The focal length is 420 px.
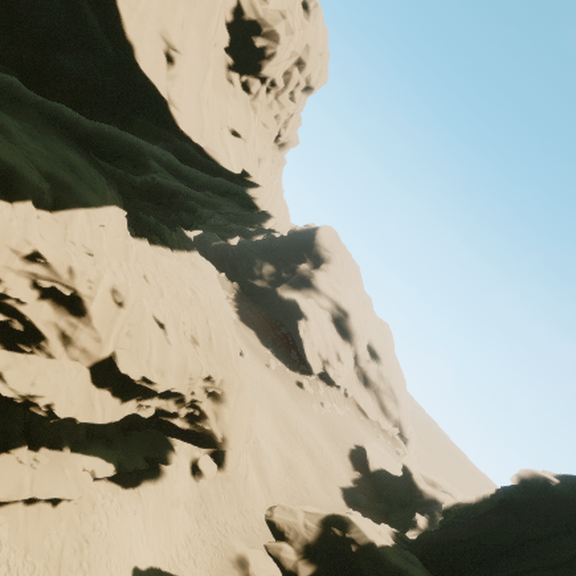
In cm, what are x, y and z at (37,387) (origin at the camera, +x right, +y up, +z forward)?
(-752, -299, 1202)

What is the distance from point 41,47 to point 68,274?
645cm

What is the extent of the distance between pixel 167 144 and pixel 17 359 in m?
8.49

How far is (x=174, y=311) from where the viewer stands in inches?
758

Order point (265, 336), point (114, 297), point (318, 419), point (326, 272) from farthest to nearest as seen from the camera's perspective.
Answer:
point (326, 272) > point (265, 336) > point (318, 419) > point (114, 297)

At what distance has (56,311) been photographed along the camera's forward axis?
44.3 ft

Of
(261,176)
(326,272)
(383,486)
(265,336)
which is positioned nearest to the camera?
(261,176)

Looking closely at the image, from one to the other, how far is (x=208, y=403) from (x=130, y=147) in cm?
1332

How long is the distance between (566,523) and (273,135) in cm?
2110

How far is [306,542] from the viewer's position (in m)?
18.3

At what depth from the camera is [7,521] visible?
1303cm

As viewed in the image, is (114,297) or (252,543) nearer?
(114,297)

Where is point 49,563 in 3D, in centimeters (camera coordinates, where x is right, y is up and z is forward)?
(-809, -934, 1340)

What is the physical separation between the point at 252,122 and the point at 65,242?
28.4 ft

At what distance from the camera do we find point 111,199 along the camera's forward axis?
1814cm

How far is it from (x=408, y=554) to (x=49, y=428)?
641 inches

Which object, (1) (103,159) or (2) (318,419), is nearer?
(1) (103,159)

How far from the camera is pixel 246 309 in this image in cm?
6491

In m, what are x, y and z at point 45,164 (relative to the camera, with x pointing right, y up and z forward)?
(-9.02, 4.54, 15.21)

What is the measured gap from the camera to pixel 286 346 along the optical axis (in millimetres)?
62256

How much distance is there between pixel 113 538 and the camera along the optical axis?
16.3m

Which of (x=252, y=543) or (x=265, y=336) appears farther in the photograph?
(x=265, y=336)

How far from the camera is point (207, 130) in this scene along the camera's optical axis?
13219 mm
